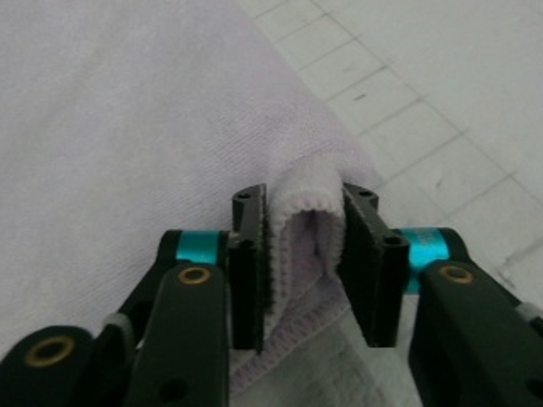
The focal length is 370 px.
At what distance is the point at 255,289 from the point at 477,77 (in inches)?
4.39

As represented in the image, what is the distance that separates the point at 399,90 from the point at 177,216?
3.47 inches

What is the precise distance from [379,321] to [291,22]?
0.425ft

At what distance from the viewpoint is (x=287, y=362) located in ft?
0.296

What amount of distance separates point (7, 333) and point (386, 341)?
0.100 metres

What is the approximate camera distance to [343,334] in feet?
0.324

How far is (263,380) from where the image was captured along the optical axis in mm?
89

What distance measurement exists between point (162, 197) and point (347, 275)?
62mm

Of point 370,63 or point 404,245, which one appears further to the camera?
point 370,63

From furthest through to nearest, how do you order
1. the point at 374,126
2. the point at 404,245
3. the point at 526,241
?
the point at 374,126
the point at 526,241
the point at 404,245

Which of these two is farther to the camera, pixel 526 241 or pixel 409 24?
pixel 409 24

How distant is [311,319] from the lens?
0.089 meters

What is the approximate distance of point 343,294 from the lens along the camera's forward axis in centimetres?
9.0

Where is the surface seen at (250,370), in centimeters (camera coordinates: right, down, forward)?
(-0.5, 3.9, 8.5)

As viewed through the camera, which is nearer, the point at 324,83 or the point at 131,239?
the point at 131,239

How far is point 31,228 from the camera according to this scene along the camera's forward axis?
0.397 feet

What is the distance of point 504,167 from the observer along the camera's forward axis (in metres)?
0.114

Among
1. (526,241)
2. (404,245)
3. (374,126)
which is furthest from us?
(374,126)

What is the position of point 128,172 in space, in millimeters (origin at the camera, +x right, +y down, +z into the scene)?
(-49, -11, 125)

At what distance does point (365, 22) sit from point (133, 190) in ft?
0.365

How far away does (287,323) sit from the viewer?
89mm

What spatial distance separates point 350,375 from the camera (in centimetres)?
9.5

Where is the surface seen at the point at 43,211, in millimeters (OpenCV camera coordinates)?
(-78, 3, 124)
